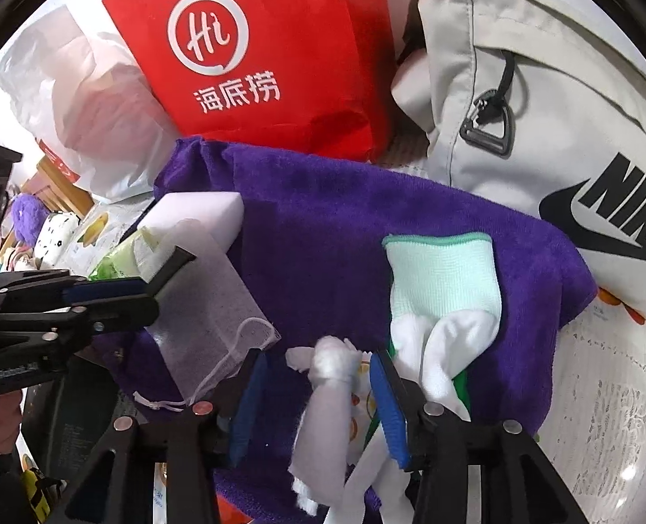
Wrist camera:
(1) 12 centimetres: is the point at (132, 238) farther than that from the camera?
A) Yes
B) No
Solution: A
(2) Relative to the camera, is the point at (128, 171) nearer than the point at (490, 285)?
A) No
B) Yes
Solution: A
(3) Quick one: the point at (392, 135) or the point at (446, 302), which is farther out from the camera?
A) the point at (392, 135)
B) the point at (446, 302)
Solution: A
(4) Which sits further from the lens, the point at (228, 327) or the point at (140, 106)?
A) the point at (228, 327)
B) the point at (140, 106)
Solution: B
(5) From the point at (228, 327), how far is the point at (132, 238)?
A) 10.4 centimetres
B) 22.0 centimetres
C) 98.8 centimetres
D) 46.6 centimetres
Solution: A
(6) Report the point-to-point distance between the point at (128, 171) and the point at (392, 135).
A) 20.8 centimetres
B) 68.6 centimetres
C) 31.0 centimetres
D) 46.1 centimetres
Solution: C
